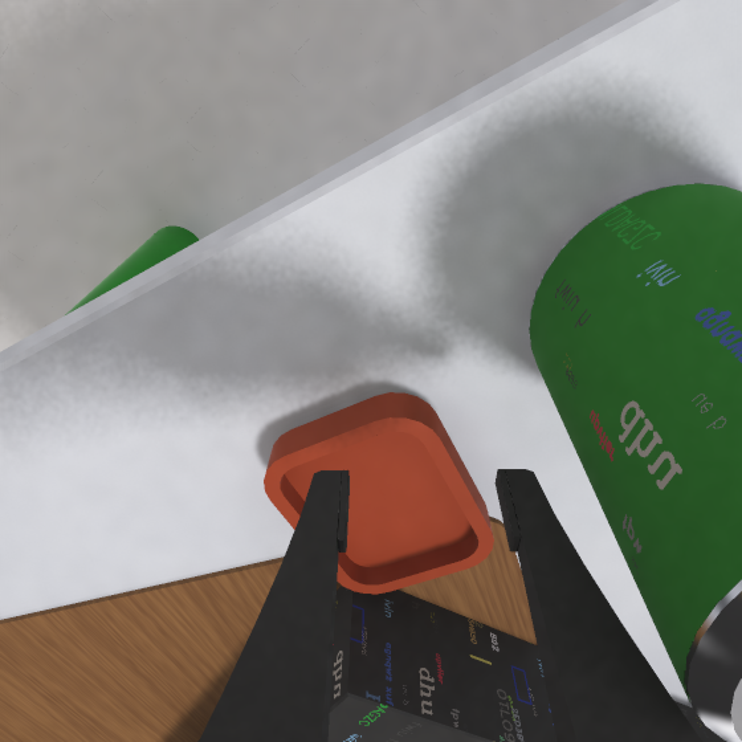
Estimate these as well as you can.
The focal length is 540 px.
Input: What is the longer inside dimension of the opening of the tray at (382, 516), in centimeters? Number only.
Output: 6.7
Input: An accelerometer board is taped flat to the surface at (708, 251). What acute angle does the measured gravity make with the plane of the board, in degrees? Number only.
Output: 0
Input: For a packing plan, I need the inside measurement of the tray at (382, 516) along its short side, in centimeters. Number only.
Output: 5.3
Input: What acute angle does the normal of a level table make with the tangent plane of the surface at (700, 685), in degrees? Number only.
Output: 45
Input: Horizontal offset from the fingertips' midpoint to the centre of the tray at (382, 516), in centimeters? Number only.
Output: 5.0
